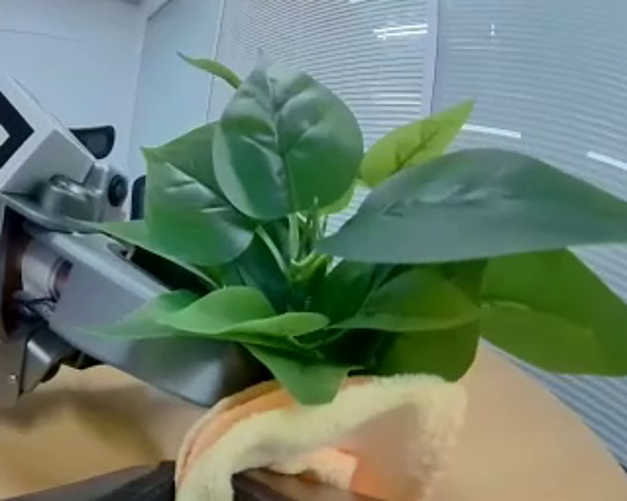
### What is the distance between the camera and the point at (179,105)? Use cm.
Somewhere near 166.4cm.

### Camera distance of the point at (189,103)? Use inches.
63.0in.

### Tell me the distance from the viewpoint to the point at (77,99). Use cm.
That's 178.2cm.

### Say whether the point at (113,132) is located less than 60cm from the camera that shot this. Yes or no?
no

